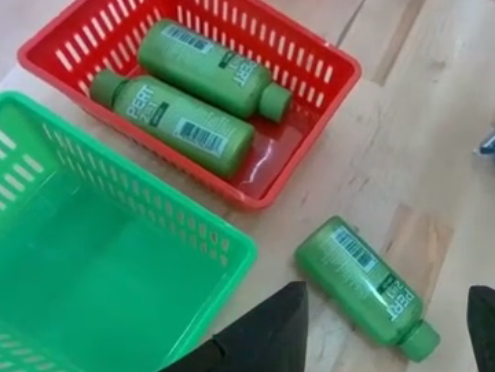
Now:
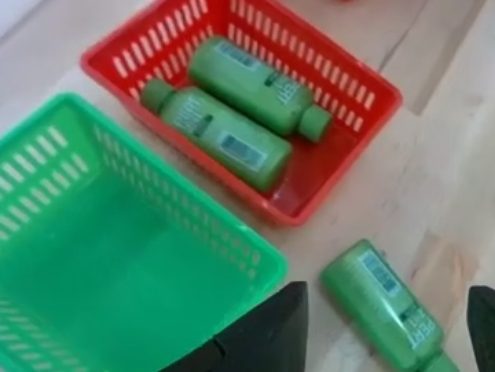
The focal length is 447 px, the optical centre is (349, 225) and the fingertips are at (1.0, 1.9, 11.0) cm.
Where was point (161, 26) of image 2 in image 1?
[104, 14]
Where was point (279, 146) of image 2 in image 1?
[240, 129]
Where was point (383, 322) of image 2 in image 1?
[361, 297]
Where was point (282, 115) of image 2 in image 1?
[240, 96]
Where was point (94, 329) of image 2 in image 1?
[68, 332]
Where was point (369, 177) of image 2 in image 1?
[334, 152]
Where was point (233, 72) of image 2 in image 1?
[185, 56]
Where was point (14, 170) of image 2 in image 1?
out of view
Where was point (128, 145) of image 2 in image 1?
[81, 141]
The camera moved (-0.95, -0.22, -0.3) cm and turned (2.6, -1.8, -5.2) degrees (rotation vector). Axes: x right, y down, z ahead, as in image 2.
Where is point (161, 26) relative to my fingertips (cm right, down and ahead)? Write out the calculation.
In image 1: (104, 14)
Lens distortion: small, but the point shifts too little to triangulate reliably
Depth ≈ 26.5 cm
Right of the camera = (x - centre x) · depth / focal length = (161 - 349) · 26.5 / 447 = -11.1 cm
Down from the camera = (y - centre y) · depth / focal length = (26 - 225) · 26.5 / 447 = -11.8 cm
Offset = (right, down, depth) - fingertips = (-11.1, -11.8, 26.5) - (1.0, 1.9, 11.0) = (-12.1, -13.7, 15.5) cm
Between the fingers? no
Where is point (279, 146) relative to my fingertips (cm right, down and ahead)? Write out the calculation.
In image 1: (240, 129)
Lens distortion: small, but the point shifts too little to triangulate reliably
Depth ≈ 27.7 cm
Right of the camera = (x - centre x) · depth / focal length = (279 - 349) · 27.7 / 447 = -4.3 cm
Down from the camera = (y - centre y) · depth / focal length = (146 - 225) · 27.7 / 447 = -4.9 cm
Offset = (right, down, depth) - fingertips = (-4.3, -4.9, 27.7) - (1.0, 1.9, 11.0) = (-5.3, -6.8, 16.7) cm
Between the fingers? no
